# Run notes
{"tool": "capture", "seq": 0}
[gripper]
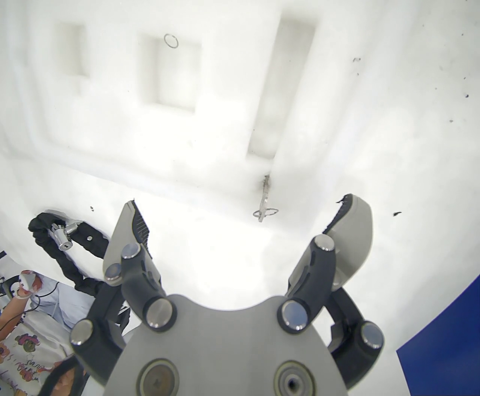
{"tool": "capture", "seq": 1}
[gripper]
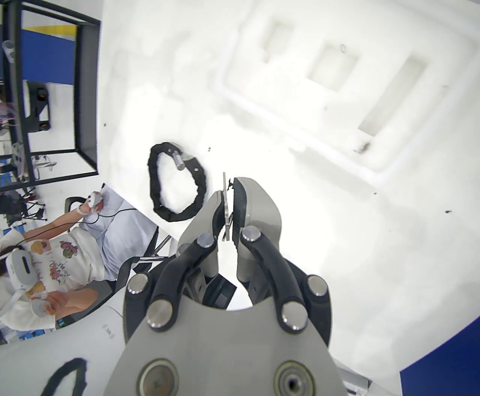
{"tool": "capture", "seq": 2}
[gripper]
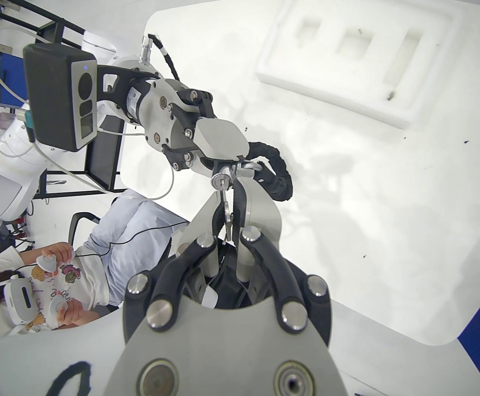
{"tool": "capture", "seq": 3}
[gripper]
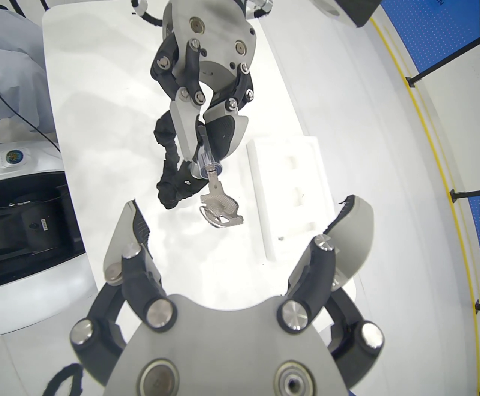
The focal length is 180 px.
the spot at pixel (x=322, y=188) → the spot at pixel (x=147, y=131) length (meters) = 0.470
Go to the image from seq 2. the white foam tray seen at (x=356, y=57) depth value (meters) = 0.295
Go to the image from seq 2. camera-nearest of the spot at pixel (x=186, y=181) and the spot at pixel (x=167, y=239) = spot at pixel (x=186, y=181)
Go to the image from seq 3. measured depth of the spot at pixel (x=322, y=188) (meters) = 0.490
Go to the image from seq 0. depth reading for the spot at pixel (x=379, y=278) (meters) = 0.213
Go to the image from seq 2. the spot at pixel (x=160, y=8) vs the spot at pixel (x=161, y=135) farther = spot at pixel (x=160, y=8)
